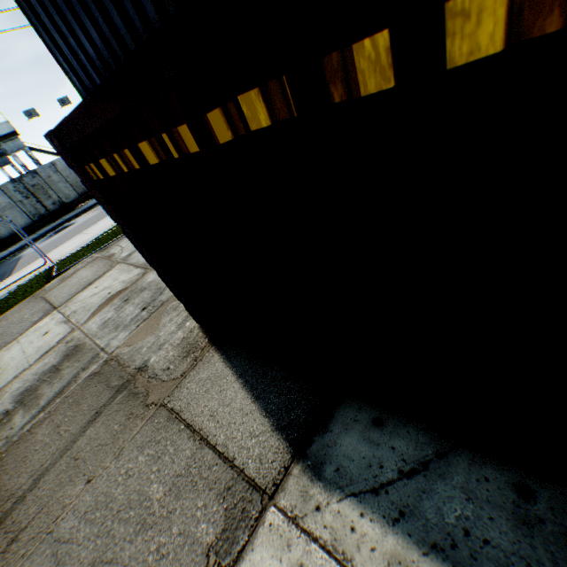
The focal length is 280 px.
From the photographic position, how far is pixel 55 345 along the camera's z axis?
5984 mm

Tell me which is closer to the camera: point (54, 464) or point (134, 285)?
point (54, 464)

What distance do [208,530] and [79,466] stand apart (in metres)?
2.07

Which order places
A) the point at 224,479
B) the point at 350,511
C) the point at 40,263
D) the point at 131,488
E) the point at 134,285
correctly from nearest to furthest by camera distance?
the point at 350,511 < the point at 224,479 < the point at 131,488 < the point at 134,285 < the point at 40,263

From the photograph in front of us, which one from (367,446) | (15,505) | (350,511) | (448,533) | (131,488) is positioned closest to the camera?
(448,533)

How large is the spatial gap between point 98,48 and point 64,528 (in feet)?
17.8

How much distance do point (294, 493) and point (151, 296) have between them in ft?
16.3

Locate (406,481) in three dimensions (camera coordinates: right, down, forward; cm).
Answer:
(93, 151, 216)

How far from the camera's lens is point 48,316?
7.38 meters

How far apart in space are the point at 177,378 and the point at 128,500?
1.37 meters

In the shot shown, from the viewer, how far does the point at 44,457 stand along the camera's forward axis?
3703 mm

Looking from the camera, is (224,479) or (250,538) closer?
(250,538)

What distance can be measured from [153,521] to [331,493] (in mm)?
1694

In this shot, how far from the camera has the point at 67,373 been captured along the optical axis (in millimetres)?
5012

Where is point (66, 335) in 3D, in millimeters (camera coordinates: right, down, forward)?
(-4741, 1130, 6180)

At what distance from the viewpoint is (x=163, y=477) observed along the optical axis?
289 cm

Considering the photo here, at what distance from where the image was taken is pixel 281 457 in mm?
2619

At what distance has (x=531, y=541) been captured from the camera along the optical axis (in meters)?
1.72

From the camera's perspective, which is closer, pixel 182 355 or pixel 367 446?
pixel 367 446

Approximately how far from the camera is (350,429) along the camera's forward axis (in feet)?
8.48

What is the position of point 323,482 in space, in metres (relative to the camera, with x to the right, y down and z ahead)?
(0.33, 1.65, 2.35)

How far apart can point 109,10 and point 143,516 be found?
512cm

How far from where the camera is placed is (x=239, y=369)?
3.61 meters
